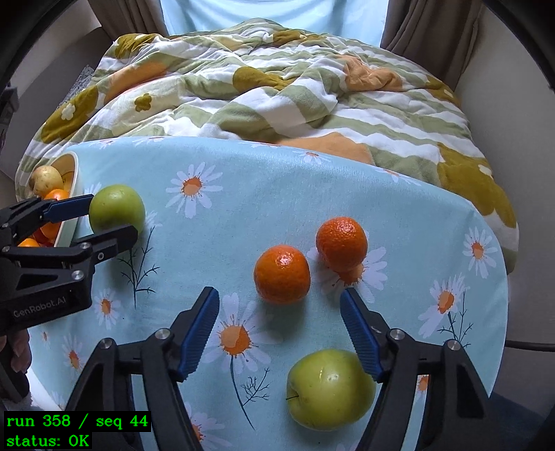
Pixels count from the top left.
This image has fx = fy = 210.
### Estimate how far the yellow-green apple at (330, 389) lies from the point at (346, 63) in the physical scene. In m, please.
0.71 m.

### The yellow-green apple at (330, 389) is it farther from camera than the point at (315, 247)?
No.

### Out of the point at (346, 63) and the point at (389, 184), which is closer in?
The point at (389, 184).

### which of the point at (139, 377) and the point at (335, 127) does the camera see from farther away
The point at (335, 127).

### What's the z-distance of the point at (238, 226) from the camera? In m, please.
0.16 m.

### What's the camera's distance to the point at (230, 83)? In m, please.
0.45 m.

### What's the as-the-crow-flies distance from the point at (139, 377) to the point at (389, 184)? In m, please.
0.28 m.

